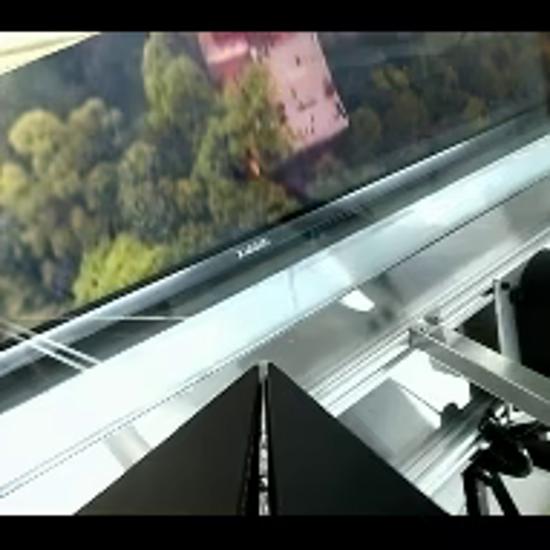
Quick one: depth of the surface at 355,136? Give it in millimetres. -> 527 mm.
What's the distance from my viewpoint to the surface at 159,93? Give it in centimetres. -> 40.0 cm.
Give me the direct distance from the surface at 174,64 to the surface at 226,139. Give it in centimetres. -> 5.9 cm.
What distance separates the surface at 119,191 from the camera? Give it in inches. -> 15.5 in.
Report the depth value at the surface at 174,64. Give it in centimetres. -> 40.3 cm.
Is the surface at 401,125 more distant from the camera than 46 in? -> No.
